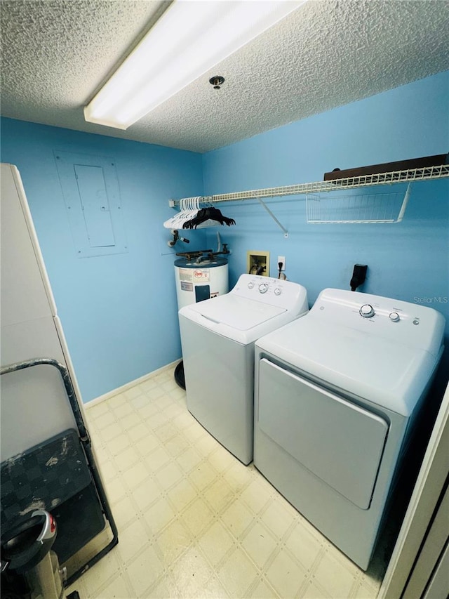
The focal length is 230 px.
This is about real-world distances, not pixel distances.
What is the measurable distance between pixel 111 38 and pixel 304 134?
4.20 feet

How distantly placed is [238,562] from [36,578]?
0.90m

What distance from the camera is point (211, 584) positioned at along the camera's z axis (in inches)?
43.4

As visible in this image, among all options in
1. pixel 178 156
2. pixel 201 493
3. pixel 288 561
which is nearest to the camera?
pixel 288 561

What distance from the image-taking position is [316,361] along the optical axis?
1.04 meters

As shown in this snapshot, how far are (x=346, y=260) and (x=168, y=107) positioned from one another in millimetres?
1515

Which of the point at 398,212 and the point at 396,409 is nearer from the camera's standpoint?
the point at 396,409

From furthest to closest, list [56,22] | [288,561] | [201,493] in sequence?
[201,493] → [288,561] → [56,22]

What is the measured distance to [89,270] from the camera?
1940mm

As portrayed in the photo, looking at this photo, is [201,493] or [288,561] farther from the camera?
[201,493]

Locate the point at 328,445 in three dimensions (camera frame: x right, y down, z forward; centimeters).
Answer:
(48, 67, 105)

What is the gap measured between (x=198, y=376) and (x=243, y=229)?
1.41 meters

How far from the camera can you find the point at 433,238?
4.16 ft

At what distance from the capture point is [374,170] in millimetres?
1124

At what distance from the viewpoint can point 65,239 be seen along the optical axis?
1781 millimetres

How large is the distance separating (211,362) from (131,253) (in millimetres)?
1305

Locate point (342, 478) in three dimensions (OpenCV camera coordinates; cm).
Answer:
(54, 81, 104)

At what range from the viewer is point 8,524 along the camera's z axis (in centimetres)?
85

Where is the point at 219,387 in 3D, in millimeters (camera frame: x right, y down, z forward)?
(-36, 610, 1580)

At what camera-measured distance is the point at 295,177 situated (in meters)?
1.76

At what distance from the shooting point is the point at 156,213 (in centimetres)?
222

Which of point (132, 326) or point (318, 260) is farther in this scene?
point (132, 326)

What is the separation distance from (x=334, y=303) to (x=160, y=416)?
177 cm
